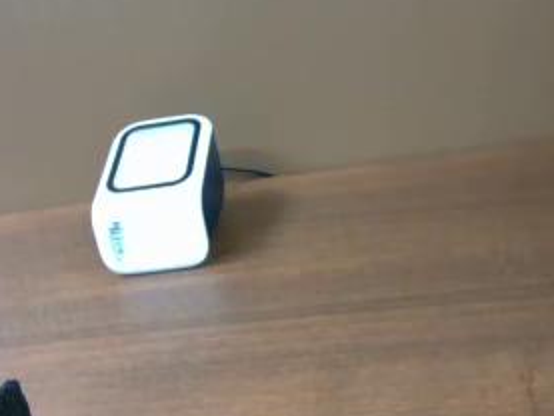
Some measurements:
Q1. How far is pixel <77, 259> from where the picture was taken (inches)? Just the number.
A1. 22.9

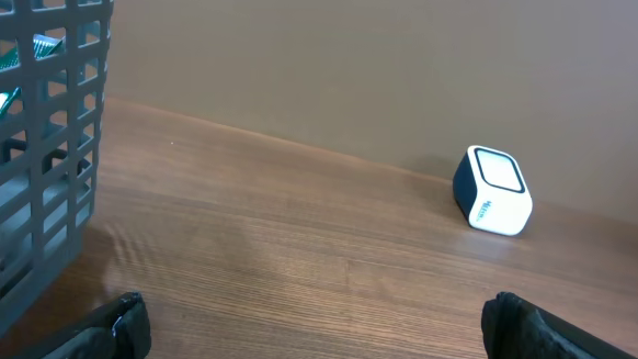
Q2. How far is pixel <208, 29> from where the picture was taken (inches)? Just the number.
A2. 21.5

